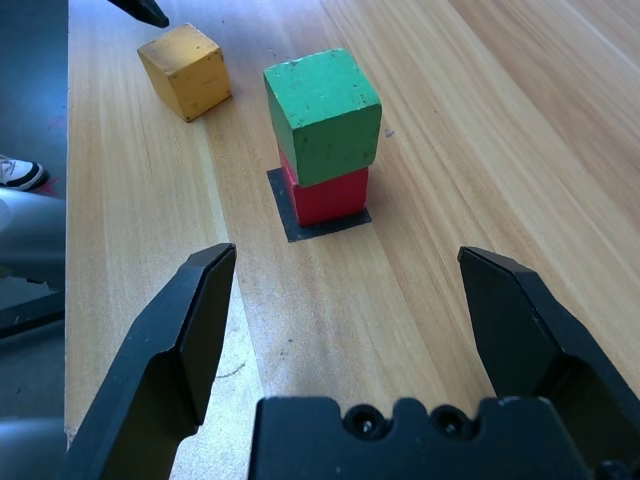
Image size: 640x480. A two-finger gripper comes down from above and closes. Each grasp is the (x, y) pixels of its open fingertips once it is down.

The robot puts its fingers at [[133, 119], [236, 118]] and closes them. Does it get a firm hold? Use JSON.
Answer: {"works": false, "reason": "slips"}

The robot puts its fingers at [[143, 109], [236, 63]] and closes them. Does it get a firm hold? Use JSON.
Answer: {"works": true}

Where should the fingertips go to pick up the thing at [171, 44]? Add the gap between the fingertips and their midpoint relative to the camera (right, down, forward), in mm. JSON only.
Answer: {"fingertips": [[153, 108], [227, 64]], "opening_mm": 62, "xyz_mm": [-85, -106, 272]}

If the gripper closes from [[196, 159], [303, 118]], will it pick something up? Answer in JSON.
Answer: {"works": false, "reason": "finger_hits_object"}

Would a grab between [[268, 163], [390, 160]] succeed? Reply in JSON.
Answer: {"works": true}

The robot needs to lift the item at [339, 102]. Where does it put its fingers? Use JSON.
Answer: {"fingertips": [[252, 114], [384, 182]]}

